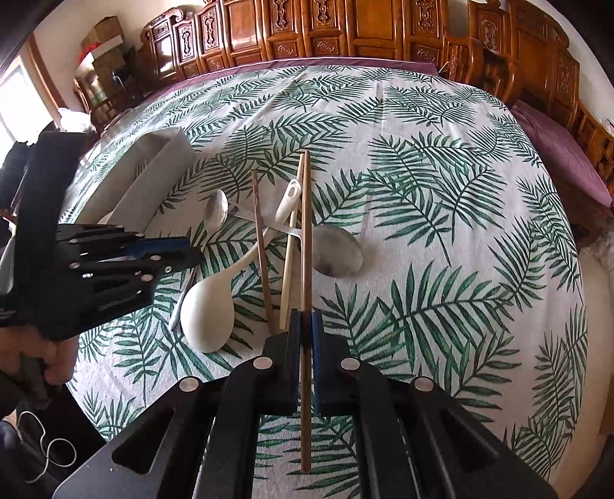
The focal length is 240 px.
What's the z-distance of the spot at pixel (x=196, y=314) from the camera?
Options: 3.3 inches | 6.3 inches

6.3 inches

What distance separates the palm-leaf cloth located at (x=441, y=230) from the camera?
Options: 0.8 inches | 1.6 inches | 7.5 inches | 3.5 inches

7.5 inches

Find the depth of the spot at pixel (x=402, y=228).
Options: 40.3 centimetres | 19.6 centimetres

19.6 centimetres

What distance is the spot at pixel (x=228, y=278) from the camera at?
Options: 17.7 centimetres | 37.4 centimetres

17.7 centimetres

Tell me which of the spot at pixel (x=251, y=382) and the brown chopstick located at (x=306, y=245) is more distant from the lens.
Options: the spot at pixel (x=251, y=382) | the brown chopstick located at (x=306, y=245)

the brown chopstick located at (x=306, y=245)

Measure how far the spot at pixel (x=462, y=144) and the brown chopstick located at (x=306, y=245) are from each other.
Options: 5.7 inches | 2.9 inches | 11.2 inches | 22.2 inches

11.2 inches

